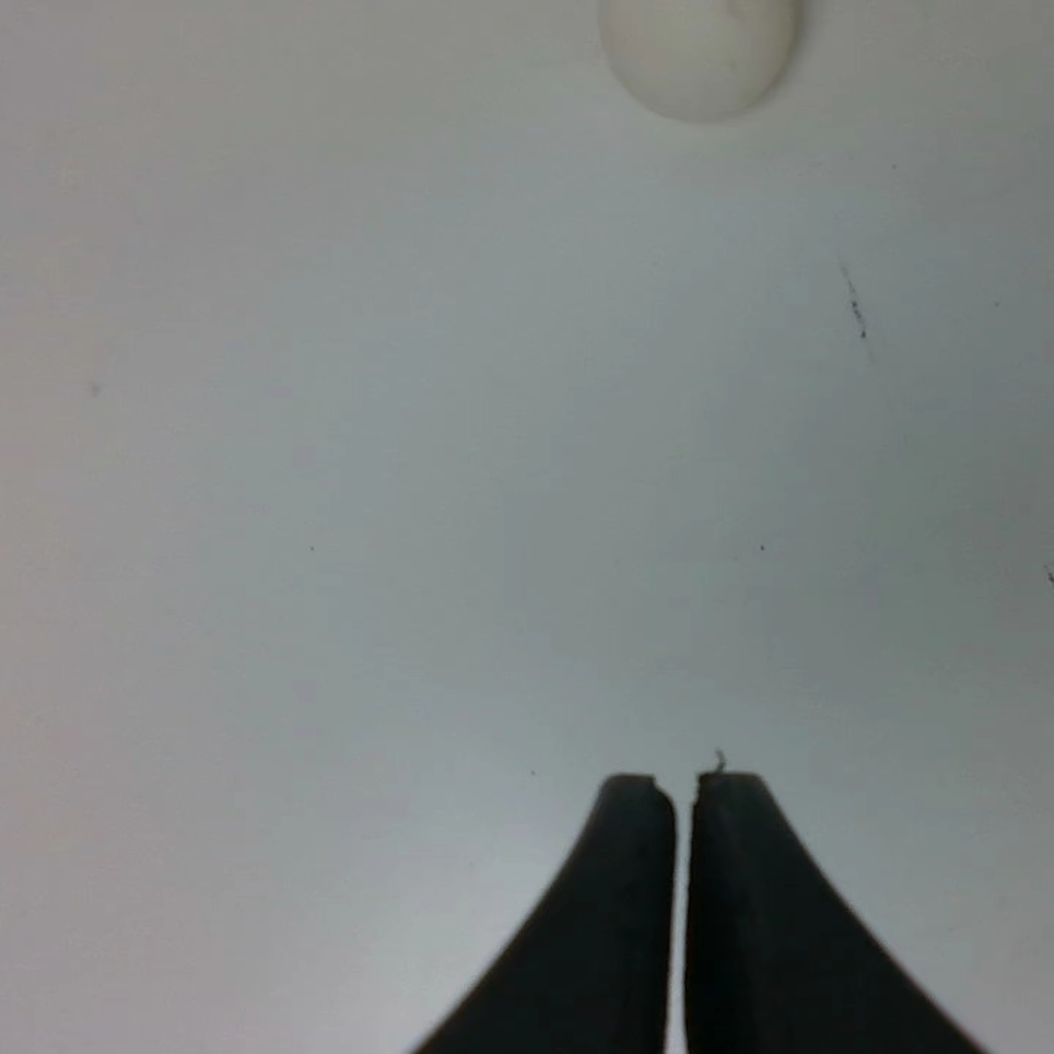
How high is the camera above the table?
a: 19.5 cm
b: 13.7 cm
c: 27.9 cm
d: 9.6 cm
c
